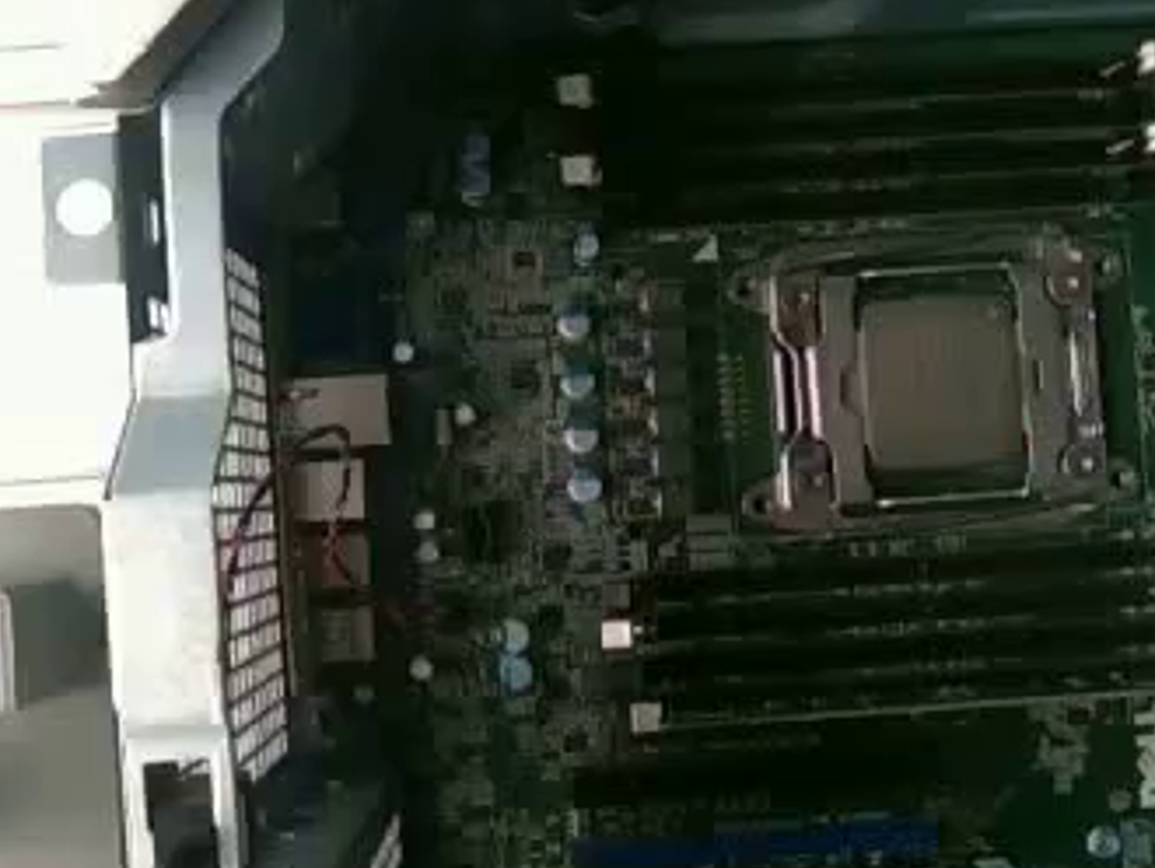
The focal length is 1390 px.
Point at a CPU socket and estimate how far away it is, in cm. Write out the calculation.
Position in the image: (932, 365)
Opposite edges: (774, 391), (1099, 371)
Size in the image = √((1099 - 774)² + (391 - 371)²) = 326 px
Actual size ≈ 8.4 cm
Distance = focal length × actual size / size in the image = 1390 × 8.4 / 326 = 35.8 cm
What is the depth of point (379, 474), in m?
0.351
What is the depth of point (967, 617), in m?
0.355
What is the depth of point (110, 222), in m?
0.221
